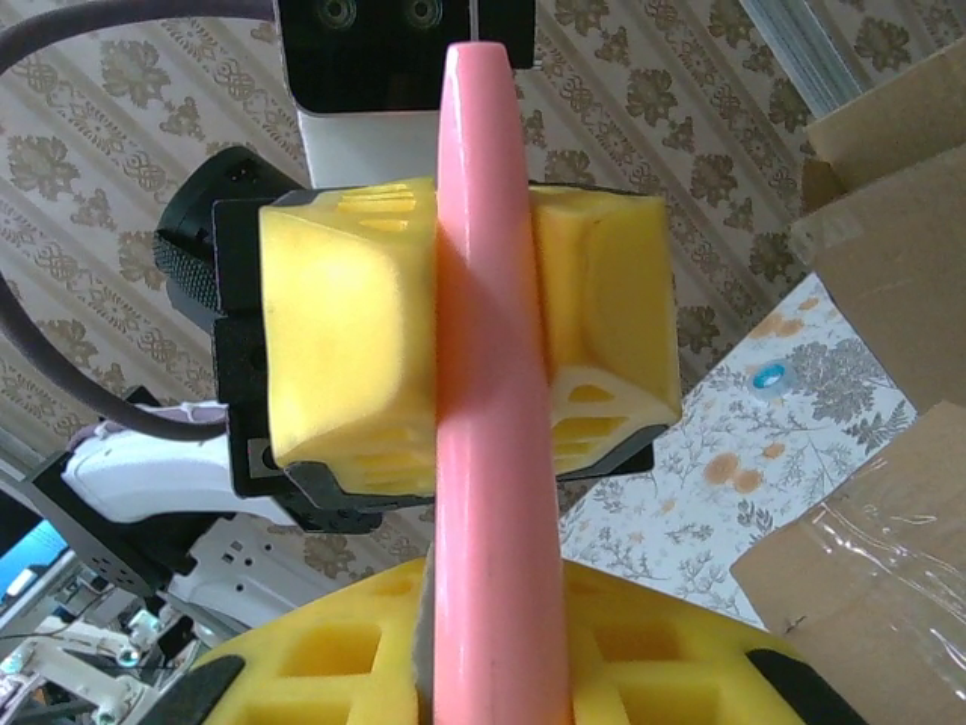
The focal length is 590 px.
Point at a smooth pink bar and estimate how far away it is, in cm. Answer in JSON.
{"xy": [501, 633], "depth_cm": 5.2}
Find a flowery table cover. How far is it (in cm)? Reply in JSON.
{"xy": [746, 461], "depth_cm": 58.4}
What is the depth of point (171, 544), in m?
0.405
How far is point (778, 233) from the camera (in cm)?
79.6
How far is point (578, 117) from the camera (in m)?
0.716
